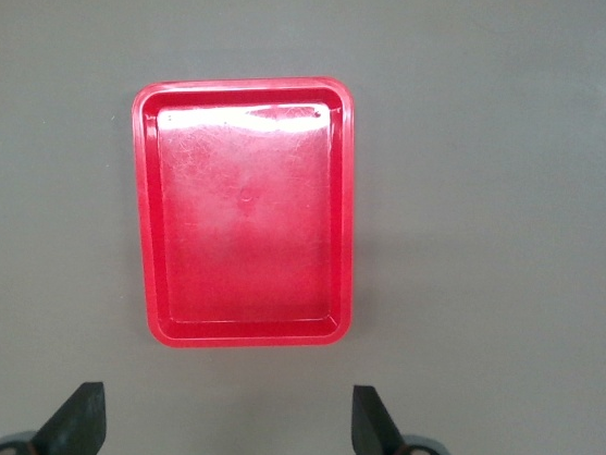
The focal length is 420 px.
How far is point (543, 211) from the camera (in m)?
0.544
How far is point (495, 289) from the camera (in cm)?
56.3
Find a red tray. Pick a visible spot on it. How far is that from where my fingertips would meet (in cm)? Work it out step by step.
Where the fingertips would meet: pixel (232, 394), depth: about 16.4 cm
Red tray: pixel (244, 160), depth: about 53.7 cm
Ahead = object depth - fingertip depth = 53.7 - 16.4 = 37.3 cm
Right of the fingertips: about -1.0 cm
Down from the fingertips: about -16.2 cm
Distance = sqrt(ahead^2 + right^2 + down^2) = sqrt(37.3^2 + (-1.0)^2 + (-16.2)^2) = 40.7 cm
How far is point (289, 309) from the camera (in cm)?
57.1
